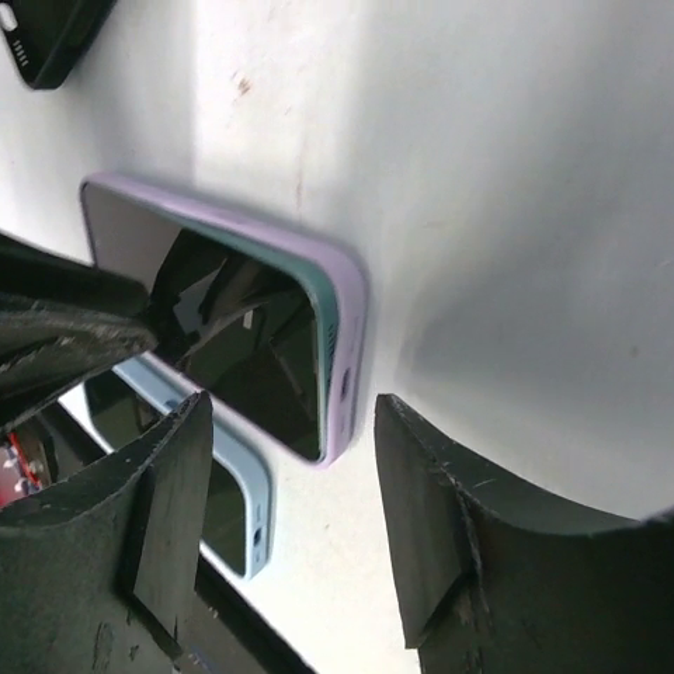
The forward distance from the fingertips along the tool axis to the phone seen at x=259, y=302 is 1.5 in.
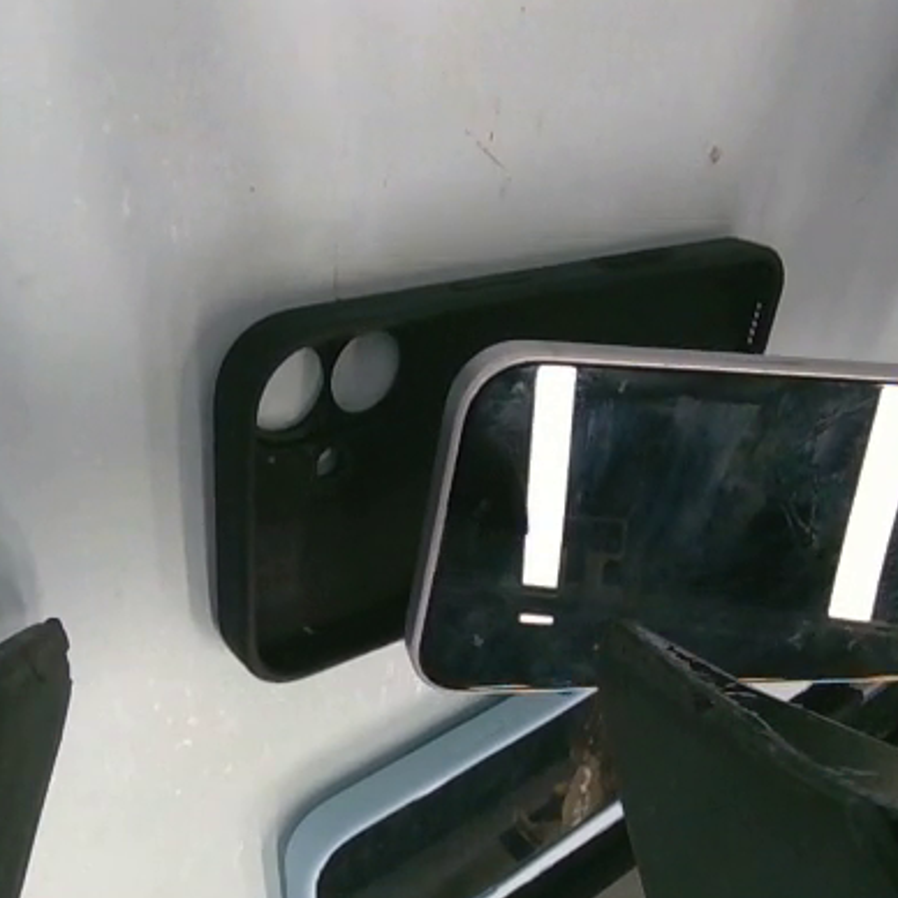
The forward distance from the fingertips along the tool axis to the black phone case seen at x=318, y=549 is 1.1 in.
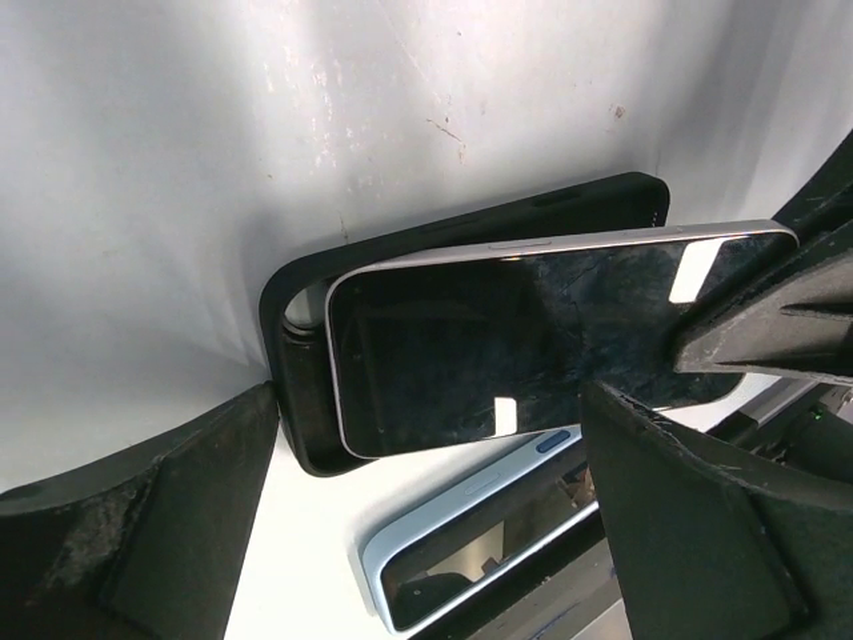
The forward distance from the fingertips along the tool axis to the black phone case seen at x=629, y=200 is 2.7 in.
